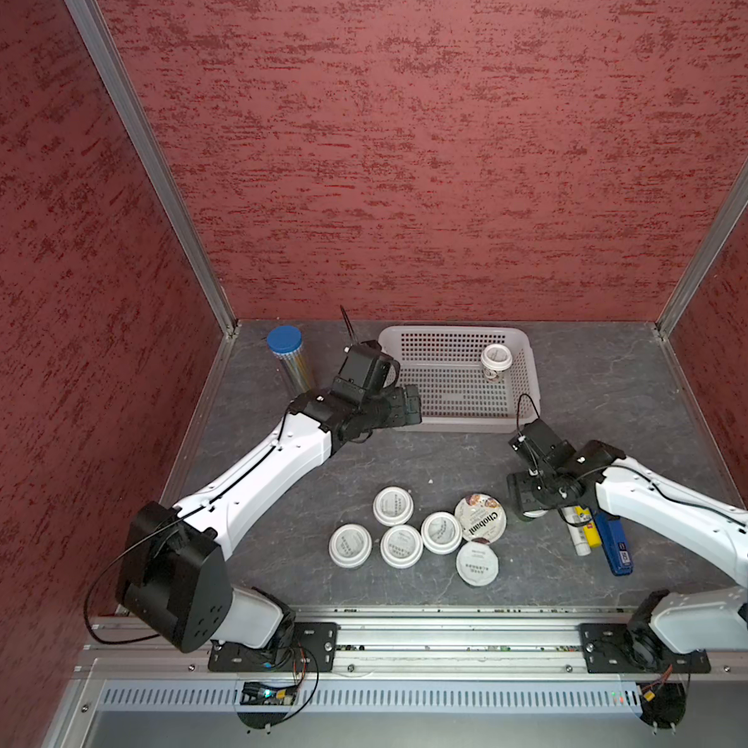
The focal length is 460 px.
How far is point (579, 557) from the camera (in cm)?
85.6
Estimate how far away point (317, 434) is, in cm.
54.9
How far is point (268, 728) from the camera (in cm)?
68.9
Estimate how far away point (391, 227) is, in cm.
104.2
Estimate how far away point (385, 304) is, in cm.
123.1
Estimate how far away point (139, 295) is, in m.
0.895
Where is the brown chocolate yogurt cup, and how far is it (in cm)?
(481, 517), 84.4 cm
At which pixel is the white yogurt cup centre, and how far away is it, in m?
(442, 532), 0.820 m
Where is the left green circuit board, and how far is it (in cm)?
(252, 693), 73.3 cm
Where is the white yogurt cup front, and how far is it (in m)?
(476, 564), 0.782 m
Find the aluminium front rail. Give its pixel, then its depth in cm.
(99, 650), 76.0 cm
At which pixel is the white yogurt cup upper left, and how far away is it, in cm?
(392, 506), 84.6 cm
